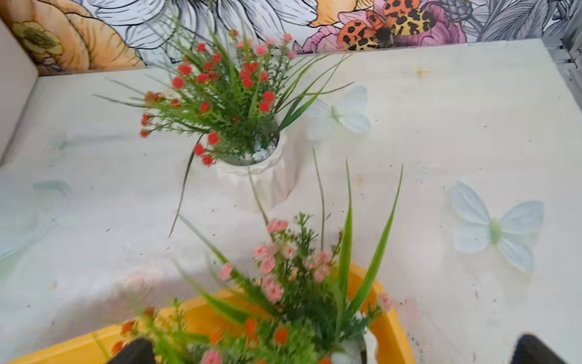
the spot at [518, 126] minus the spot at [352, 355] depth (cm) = 16.4
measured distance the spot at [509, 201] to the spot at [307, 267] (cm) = 29.7
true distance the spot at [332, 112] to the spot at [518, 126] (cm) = 24.7
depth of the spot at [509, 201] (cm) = 39.3
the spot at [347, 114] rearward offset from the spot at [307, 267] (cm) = 25.6
